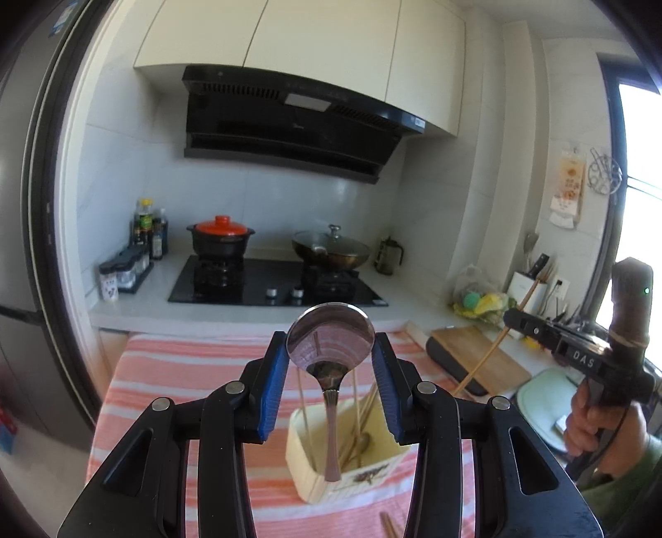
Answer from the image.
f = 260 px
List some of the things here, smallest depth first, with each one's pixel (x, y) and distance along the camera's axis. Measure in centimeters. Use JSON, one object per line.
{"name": "cream utensil holder", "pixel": [383, 454], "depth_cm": 34.0}
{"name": "wooden cutting board", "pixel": [500, 374], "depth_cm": 55.6}
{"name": "spice jar", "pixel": [125, 269], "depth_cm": 59.8}
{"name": "black pot", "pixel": [207, 246], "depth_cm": 78.0}
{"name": "black range hood", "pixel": [249, 114], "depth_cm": 78.7}
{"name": "black pot", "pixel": [332, 251], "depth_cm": 86.8}
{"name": "black gas stove", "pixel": [245, 282], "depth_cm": 87.9}
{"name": "glass kettle", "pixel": [389, 255], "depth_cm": 128.2}

